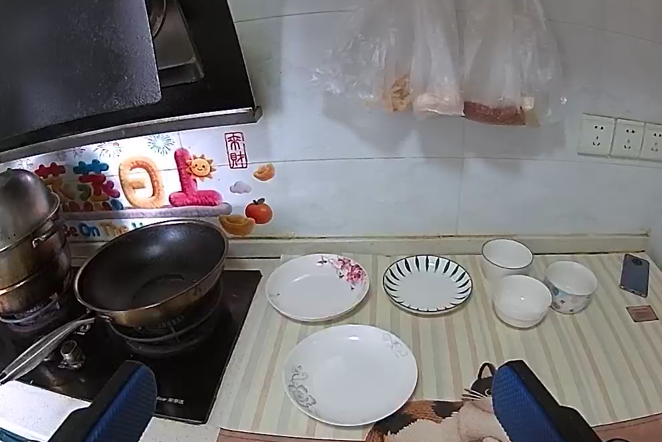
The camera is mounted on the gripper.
The blue-striped plate located at (426, 283) — how wide is it in reality? I need it in centimetres. Round it. Digits only. Answer: 18
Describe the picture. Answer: A kitchen counter with plates and bowls on a striped mat, beside a black stove holding a wok and a metal pot, with plastic bags hanging on the tiled wall.
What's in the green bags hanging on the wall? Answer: The bags are clear, not green; their contents are unclear.
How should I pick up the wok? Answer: By its long handle, keeping it level.
